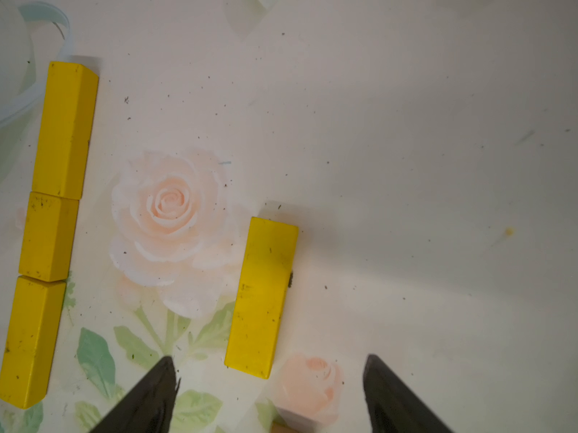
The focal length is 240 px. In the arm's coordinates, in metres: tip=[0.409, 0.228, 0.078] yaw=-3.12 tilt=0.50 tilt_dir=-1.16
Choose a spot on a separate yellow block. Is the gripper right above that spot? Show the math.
Separate yellow block: pixel (263, 295)
Spot straight below the gripper: (290, 306)
Error right in the picture ≈ -0.017 m
Error up in the picture ≈ 0.009 m
Picture right, in the arm's axes = (cos(yaw), sin(yaw)) = (cos(-3.12), sin(-3.12)) = (-1.000, -0.022)
Picture up, in the arm's axes = (-sin(yaw), cos(yaw)) = (0.022, -1.000)
Move = error right · picture right + error up · picture up = -0.017 · (-1.000, -0.022) + 0.009 · (0.022, -1.000) = (0.017, -0.009) m
New position = tip + move = (0.409, 0.228) + (0.017, -0.009) = (0.426, 0.219) m
Length of the move = √(0.017² + (-0.009)²) = 0.019 m
Lined up (within 0.02 m)? 0.019 < 0.02, so yes
